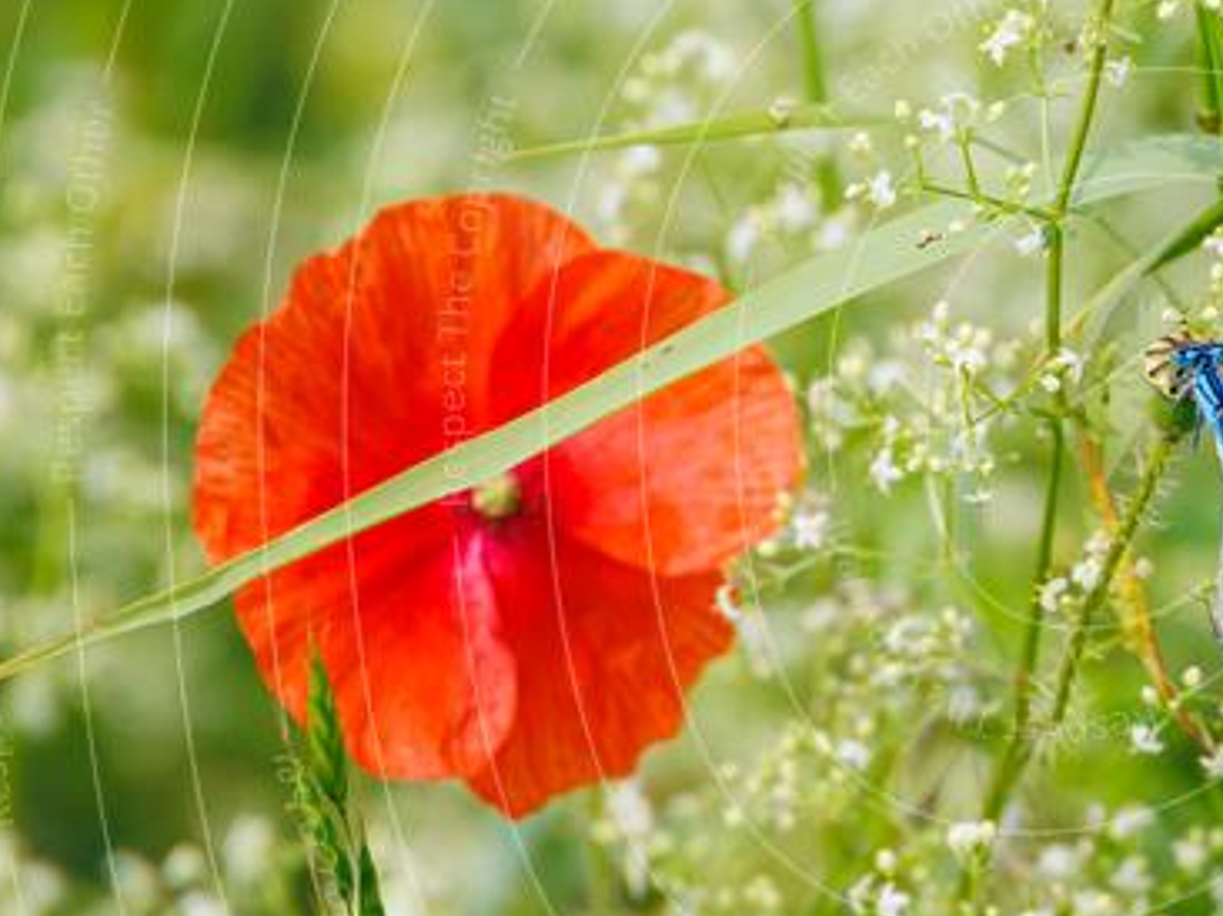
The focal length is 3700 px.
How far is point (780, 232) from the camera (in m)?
0.386
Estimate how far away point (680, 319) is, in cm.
37.3
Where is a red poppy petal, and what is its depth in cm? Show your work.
Position in the image: (369, 362)
Opposite edges: (195, 526), (542, 205)
Size in pixels = √((542 − 195)² + (526 − 205)²) = 473 px
Physical size ≈ 4.7 cm
Distance = focal length × physical size / size in pixels = 3700 × 4.7 / 473 = 36.8 cm
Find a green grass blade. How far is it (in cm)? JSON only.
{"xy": [623, 389], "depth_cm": 35.9}
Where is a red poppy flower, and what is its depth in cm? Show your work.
Position in the image: (519, 556)
Opposite edges: (379, 215), (599, 777)
Size in pixels = √((599 − 379)² + (777 − 215)²) = 604 px
Physical size ≈ 6.1 cm
Distance = focal length × physical size / size in pixels = 3700 × 6.1 / 604 = 37.4 cm
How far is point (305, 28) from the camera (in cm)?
53.2
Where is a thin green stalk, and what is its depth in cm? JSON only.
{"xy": [1054, 506], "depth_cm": 36.5}
